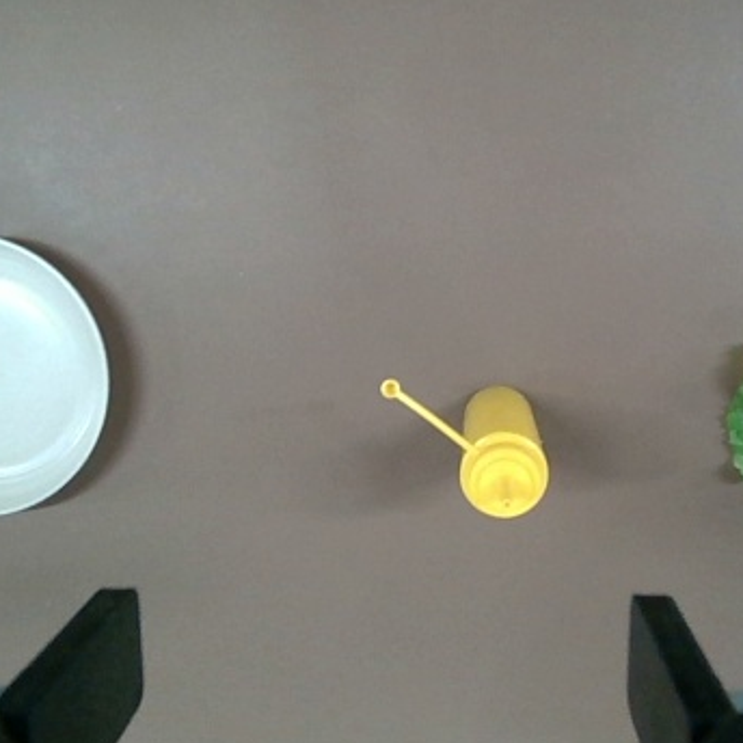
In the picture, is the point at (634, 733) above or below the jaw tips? In the picture, the point at (634, 733) is below the jaw tips.
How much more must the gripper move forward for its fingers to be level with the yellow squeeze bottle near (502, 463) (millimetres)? 273 millimetres more.
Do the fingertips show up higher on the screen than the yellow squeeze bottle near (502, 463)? No.
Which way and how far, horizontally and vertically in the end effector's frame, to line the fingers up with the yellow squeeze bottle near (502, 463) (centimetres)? Move 4.2 centimetres to the right and 5.3 centimetres down.
